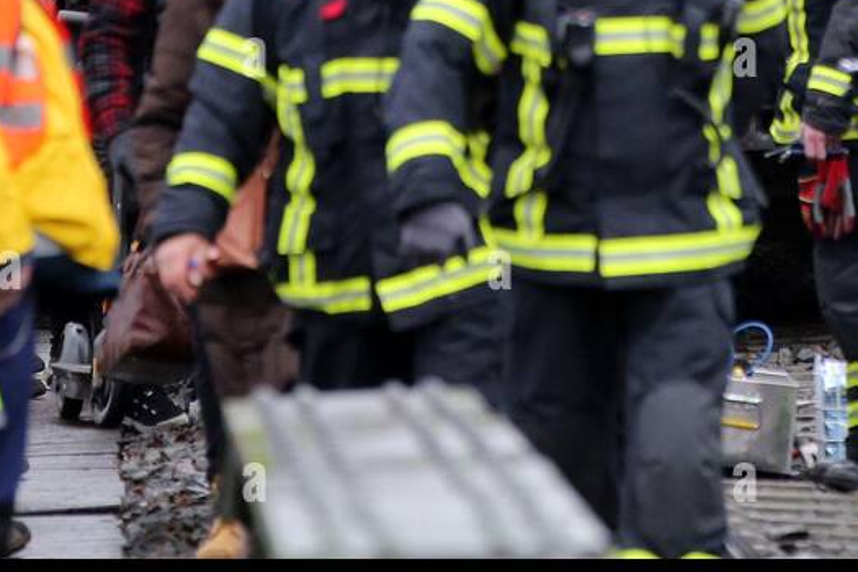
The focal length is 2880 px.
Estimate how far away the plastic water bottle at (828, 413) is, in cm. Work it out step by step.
Endpoints: (828, 355), (833, 461)
Actual size ≈ 30.1 cm
Apparent size = sqrt((833 - 828)^2 + (461 - 355)^2) = 106 px
Depth = focal length * actual size / apparent size = 2880 * 30.1 / 106 = 817.8 cm
